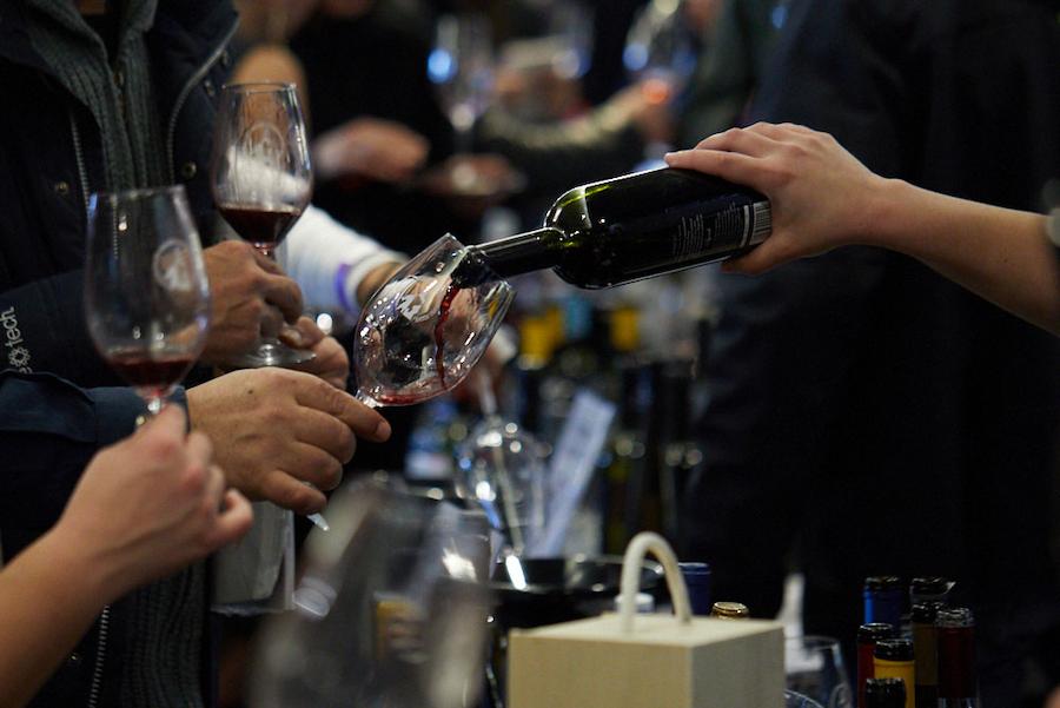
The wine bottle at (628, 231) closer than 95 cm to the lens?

No

